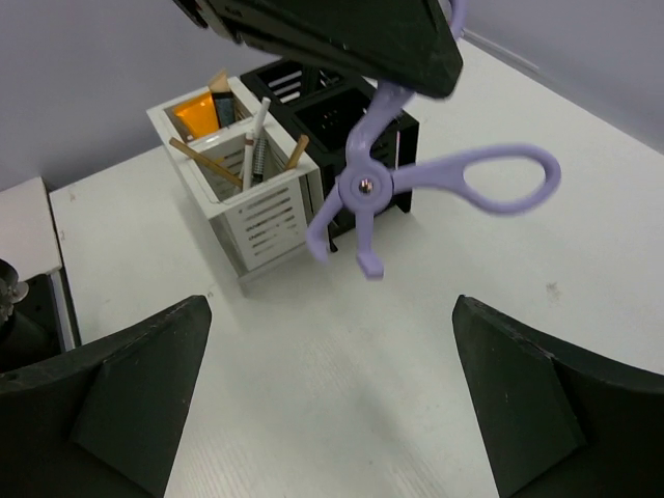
lateral correction for the box at (259, 223): 6.5 centimeters to the left.
side offset from the fingertips to the white slim stick at (247, 166): 8.1 centimeters to the left.
the box at (259, 223) distance along gripper axis: 18.3 centimeters.
forward reach from the gripper tips to the white slim stick at (247, 166): 24.0 centimeters.
